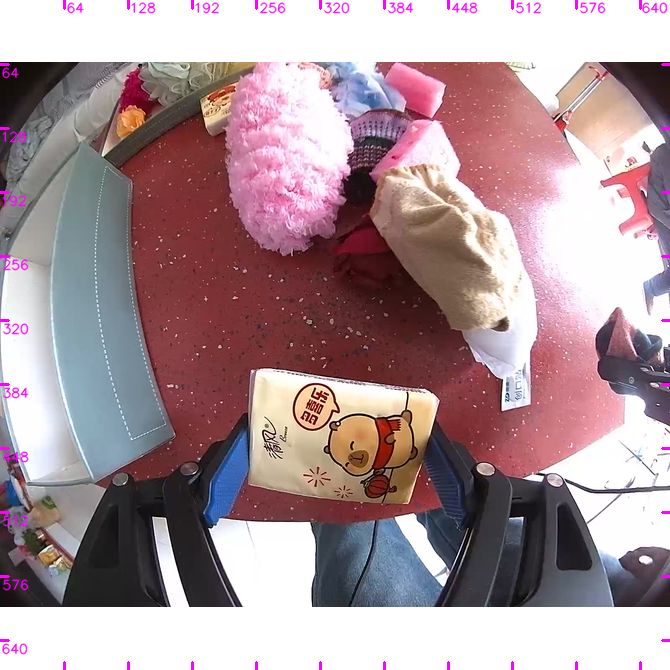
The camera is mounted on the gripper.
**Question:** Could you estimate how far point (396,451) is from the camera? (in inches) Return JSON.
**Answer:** {"value_in": 3.8}

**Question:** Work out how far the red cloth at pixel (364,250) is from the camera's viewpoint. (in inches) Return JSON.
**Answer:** {"value_in": 6.1}

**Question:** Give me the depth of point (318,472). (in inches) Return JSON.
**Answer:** {"value_in": 3.8}

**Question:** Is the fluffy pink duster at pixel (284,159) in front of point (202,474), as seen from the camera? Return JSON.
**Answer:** {"value": false}

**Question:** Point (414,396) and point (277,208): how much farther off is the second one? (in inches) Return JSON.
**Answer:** {"value_in": 1.2}

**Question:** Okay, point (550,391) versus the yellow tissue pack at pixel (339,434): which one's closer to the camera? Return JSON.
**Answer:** {"value": "yellow tissue pack at pixel (339,434)"}

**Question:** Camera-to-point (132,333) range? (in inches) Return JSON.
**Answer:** {"value_in": 5.5}

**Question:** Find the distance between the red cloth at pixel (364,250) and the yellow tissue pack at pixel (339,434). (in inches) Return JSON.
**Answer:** {"value_in": 4.5}

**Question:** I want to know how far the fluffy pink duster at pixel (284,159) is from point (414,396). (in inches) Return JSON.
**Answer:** {"value_in": 5.2}

